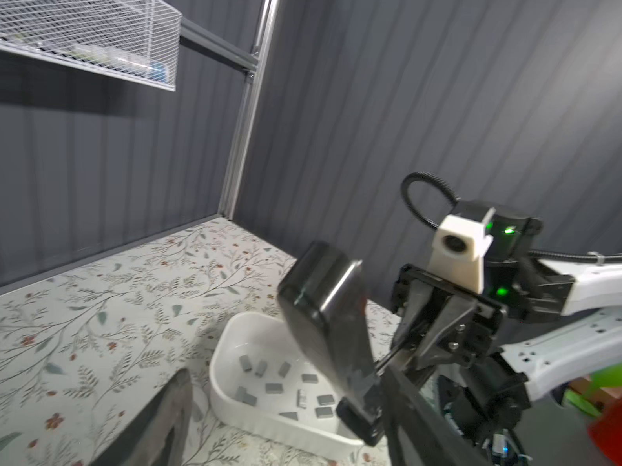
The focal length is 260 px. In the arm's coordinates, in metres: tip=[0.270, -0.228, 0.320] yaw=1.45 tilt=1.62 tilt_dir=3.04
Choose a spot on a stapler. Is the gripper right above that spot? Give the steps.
Stapler: pixel (325, 305)
Going straight down, the gripper lands at: (283, 383)
Offset right in the picture ≈ 0.005 m
Offset up in the picture ≈ 0.005 m
Picture right, in the arm's axes = (cos(yaw), sin(yaw)) = (cos(1.45), sin(1.45)) = (0.121, 0.993)
Picture up, in the arm's axes = (-sin(yaw), cos(yaw)) = (-0.993, 0.121)
Move = offset right × picture right + offset up × picture up = 0.005 × (0.121, 0.993) + 0.005 × (-0.993, 0.121) = (-0.004, 0.006) m
Target = tip + move = (0.270, -0.228) + (-0.004, 0.006) = (0.266, -0.222) m
Length of the move = √((-0.004)² + 0.006²) = 0.007 m
Lined up (within 0.02 m)? 0.007 < 0.02, so yes
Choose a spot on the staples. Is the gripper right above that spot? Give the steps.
Staples: pixel (274, 388)
Going straight down, the gripper lands at: (283, 383)
Offset right in the picture ≈ 0.063 m (measured parallel to the ground, though from here the point appears left of the landing spot)
Offset up in the picture ≈ 0.234 m
Picture right, in the arm's axes = (cos(yaw), sin(yaw)) = (cos(1.45), sin(1.45)) = (0.121, 0.993)
Picture up, in the arm's axes = (-sin(yaw), cos(yaw)) = (-0.993, 0.121)
Move = offset right × picture right + offset up × picture up = 0.063 × (0.121, 0.993) + 0.234 × (-0.993, 0.121) = (-0.225, 0.091) m
Target = tip + move = (0.270, -0.228) + (-0.225, 0.091) = (0.045, -0.137) m
Length of the move = √((-0.225)² + 0.091²) = 0.243 m
Lined up (within 0.02 m)? 0.243 ≥ 0.02, so no
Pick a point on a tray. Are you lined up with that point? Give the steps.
Tray: pixel (234, 406)
Going straight down, the gripper lands at: (283, 383)
Offset right in the picture ≈ 0.000 m
Offset up in the picture ≈ 0.155 m (measured parallel to the ground, though from here the point appears below the landing spot)
Picture right, in the arm's axes = (cos(yaw), sin(yaw)) = (cos(1.45), sin(1.45)) = (0.121, 0.993)
Picture up, in the arm's axes = (-sin(yaw), cos(yaw)) = (-0.993, 0.121)
Move = offset right × picture right + offset up × picture up = 0.000 × (0.121, 0.993) + 0.155 × (-0.993, 0.121) = (-0.154, 0.019) m
Target = tip + move = (0.270, -0.228) + (-0.154, 0.019) = (0.116, -0.209) m
Length of the move = √((-0.154)² + 0.019²) = 0.155 m
Lined up (within 0.02 m)? 0.155 ≥ 0.02, so no
